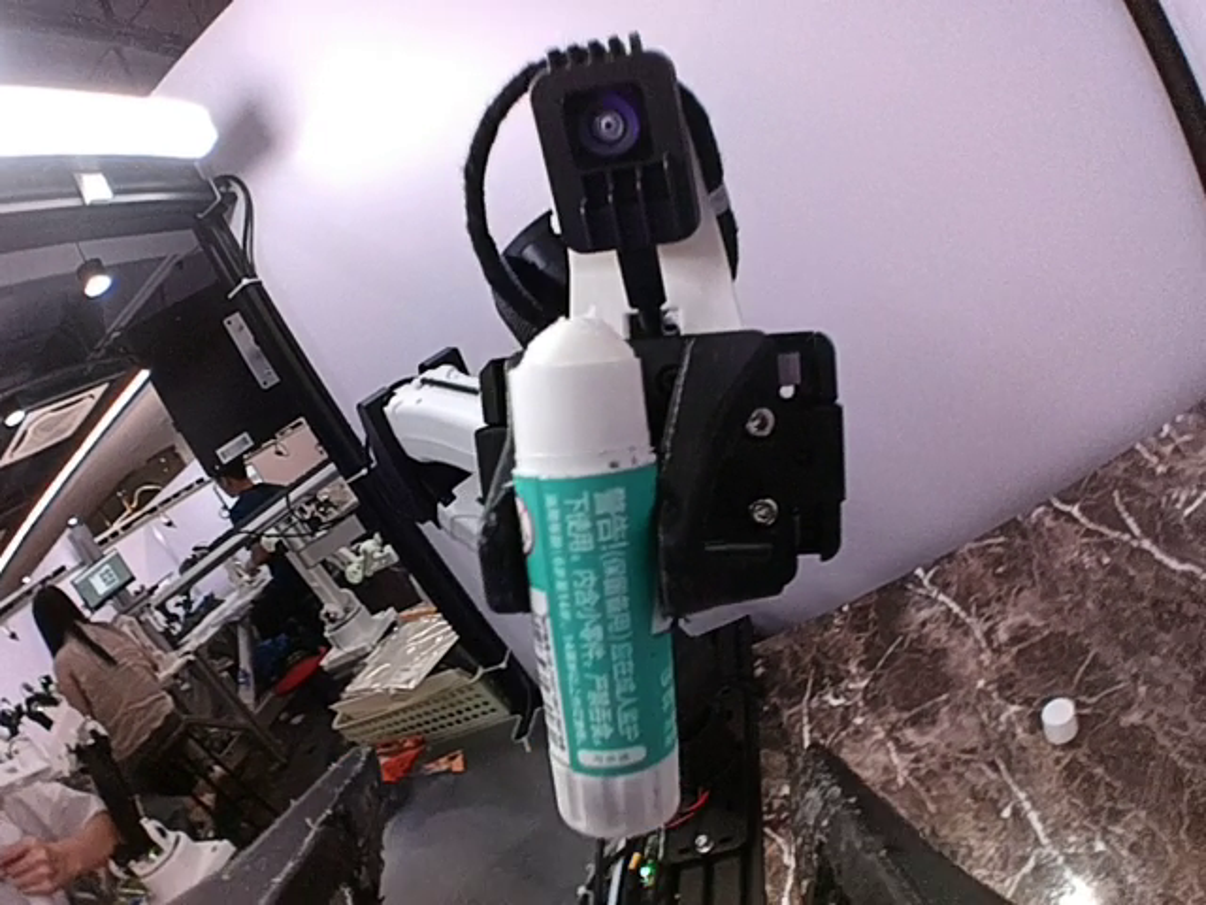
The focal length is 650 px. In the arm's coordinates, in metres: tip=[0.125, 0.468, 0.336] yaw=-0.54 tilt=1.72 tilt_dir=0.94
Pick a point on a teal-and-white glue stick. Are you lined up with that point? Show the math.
Teal-and-white glue stick: at (585, 453)
Spot straight below the gripper: (590, 785)
Offset right in the picture ≈ 0.025 m
Offset up in the picture ≈ 0.010 m
Picture right, in the arm's axes = (cos(yaw), sin(yaw)) = (cos(-0.54), sin(-0.54)) = (0.858, -0.514)
Picture up, in the arm's axes = (-sin(yaw), cos(yaw)) = (0.514, 0.858)
Move = offset right · picture right + offset up · picture up = 0.025 · (0.858, -0.514) + 0.010 · (0.514, 0.858) = (0.027, -0.004) m
Goal = tip + move = (0.125, 0.468) + (0.027, -0.004) = (0.152, 0.464) m
Length of the move = √(0.027² + (-0.004)²) = 0.027 m
Lined up (within 0.02 m)? 0.027 ≥ 0.02, so no
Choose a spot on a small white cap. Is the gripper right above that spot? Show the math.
Small white cap: at (1061, 724)
Spot straight below the gripper: (590, 785)
Offset right in the picture ≈ 0.177 m
Offset up in the picture ≈ 0.184 m
Picture right, in the arm's axes = (cos(yaw), sin(yaw)) = (cos(-0.54), sin(-0.54)) = (0.858, -0.514)
Picture up, in the arm's axes = (-sin(yaw), cos(yaw)) = (0.514, 0.858)
Move = offset right · picture right + offset up · picture up = 0.177 · (0.858, -0.514) + 0.184 · (0.514, 0.858) = (0.246, 0.067) m
Goal = tip + move = (0.125, 0.468) + (0.246, 0.067) = (0.371, 0.535) m
Length of the move = √(0.246² + 0.067²) = 0.255 m
Lined up (within 0.02 m)? 0.255 ≥ 0.02, so no
